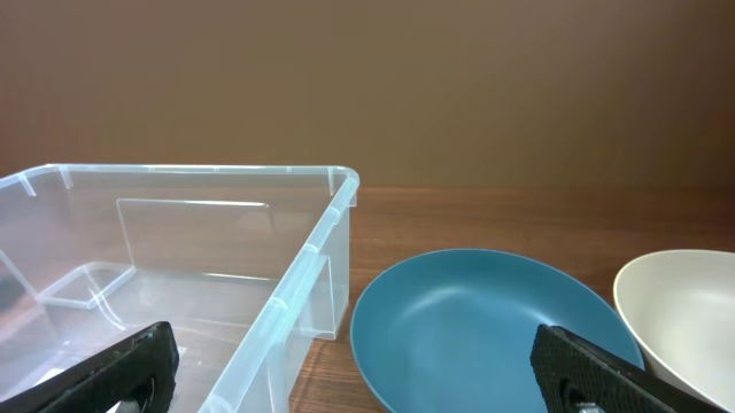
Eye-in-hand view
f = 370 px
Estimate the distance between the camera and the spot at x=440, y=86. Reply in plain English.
The spot at x=440, y=86 lies at roughly 21.8 inches from the camera.

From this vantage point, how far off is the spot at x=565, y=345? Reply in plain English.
Along the camera's viewing axis, the spot at x=565, y=345 is 3.2 inches out.

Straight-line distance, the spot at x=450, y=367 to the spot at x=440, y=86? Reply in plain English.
Going straight from the spot at x=450, y=367 to the spot at x=440, y=86 covers 15.7 inches.

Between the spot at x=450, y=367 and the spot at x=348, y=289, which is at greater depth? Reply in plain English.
Between the spot at x=450, y=367 and the spot at x=348, y=289, the one lying at greater depth is the spot at x=348, y=289.

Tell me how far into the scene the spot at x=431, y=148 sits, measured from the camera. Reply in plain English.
The scene depth at the spot at x=431, y=148 is 23.6 inches.

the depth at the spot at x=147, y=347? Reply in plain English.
The spot at x=147, y=347 lies at roughly 3.2 inches from the camera.

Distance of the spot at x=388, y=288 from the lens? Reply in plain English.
The picture puts the spot at x=388, y=288 at a depth of 13.5 inches.

